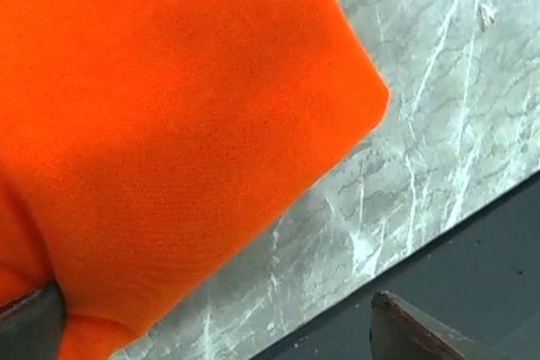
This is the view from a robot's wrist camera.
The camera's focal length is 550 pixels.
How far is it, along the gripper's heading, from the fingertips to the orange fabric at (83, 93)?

2.1 cm

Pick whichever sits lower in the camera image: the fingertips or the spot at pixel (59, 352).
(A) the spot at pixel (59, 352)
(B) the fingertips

(A) the spot at pixel (59, 352)

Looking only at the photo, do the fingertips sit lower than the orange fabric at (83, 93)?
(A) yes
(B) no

(A) yes

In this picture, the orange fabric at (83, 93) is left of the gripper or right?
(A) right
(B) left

(B) left

